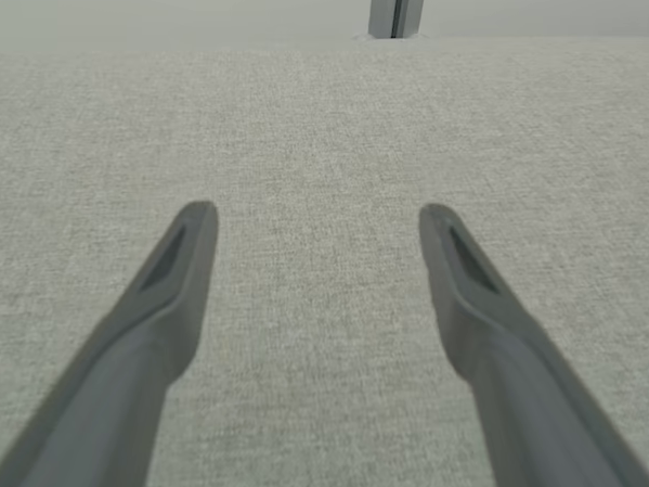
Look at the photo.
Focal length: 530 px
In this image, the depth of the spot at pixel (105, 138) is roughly 0.241 m.
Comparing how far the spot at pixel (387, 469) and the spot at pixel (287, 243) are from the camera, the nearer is the spot at pixel (387, 469).
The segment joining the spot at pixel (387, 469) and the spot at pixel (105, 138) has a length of 0.186 m.
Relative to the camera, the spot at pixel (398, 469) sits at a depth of 0.139 m.
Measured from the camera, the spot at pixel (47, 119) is 0.256 m away.
